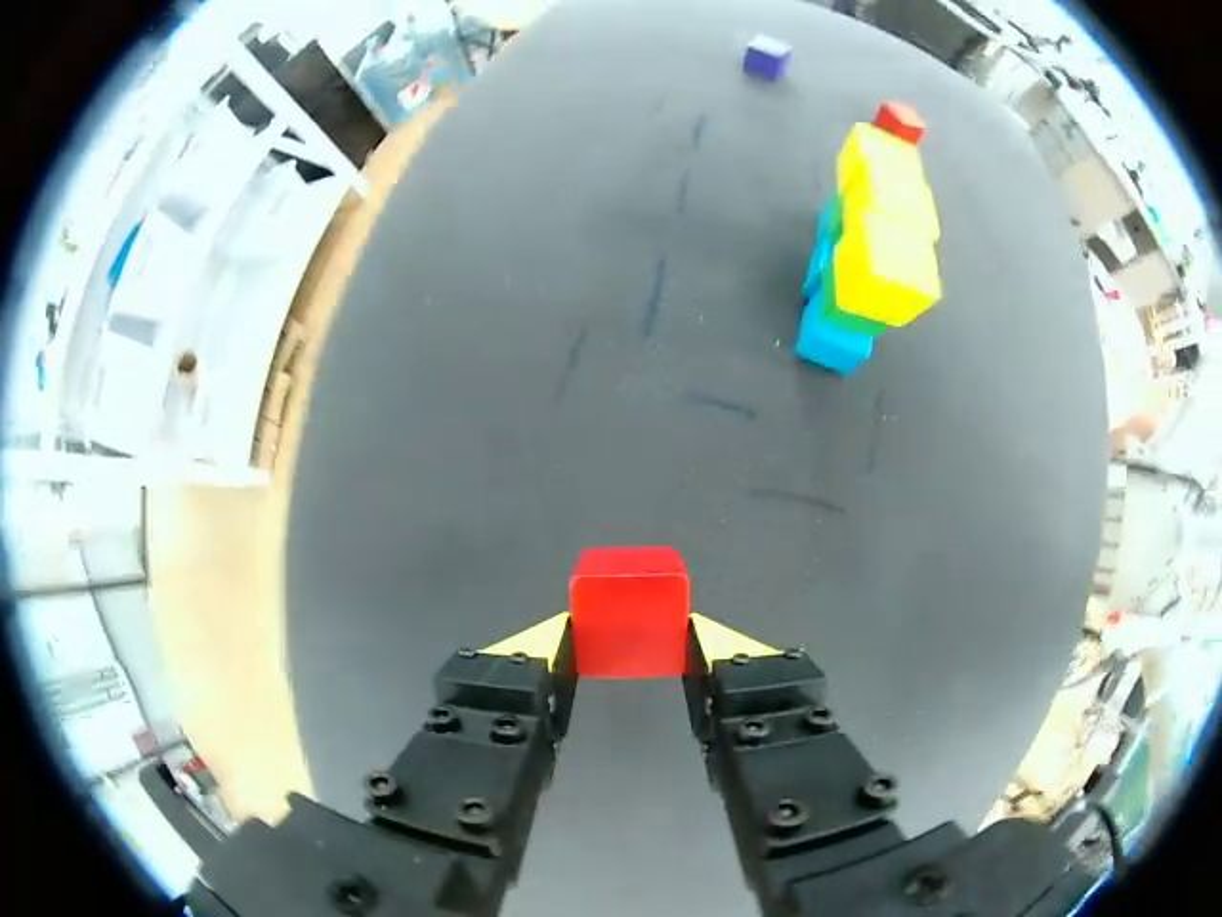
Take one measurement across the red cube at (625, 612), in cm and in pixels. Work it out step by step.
True span ≈ 3.1 cm
Opposite edges: (569, 612), (688, 612)
Span in pixels = 688 − 569 = 119 px
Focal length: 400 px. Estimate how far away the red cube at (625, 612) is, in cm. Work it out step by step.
Distance = focal length × true span / span in pixels = 400 × 3.1 / 119 = 10.4 cm
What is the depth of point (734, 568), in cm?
18.9
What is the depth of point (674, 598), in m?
0.099
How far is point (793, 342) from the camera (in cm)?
19.2
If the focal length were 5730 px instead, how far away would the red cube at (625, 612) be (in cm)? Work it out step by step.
Distance = focal length × true span / span in pixels = 5730 × 3.1 / 119 = 149.3 cm
